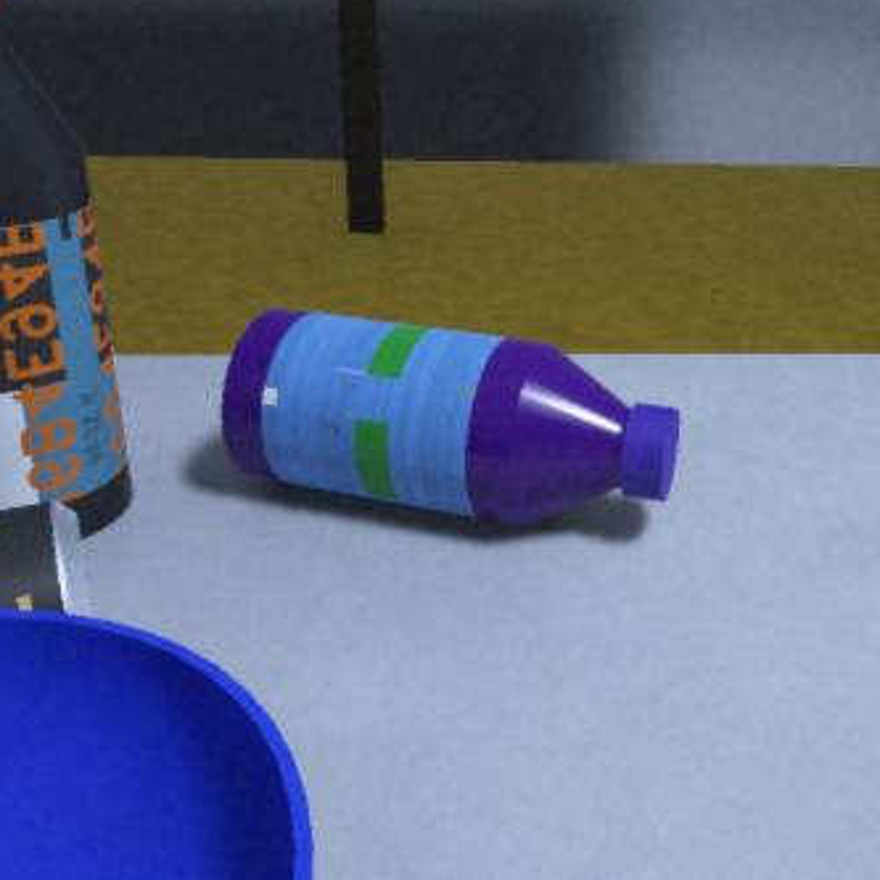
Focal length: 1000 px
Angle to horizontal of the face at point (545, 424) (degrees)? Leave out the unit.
61
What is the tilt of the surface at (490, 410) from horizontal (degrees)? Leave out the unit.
54
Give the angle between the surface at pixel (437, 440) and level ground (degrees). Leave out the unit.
76
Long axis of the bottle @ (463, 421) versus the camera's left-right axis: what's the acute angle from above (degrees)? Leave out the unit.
23
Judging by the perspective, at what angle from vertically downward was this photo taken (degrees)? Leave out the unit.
64
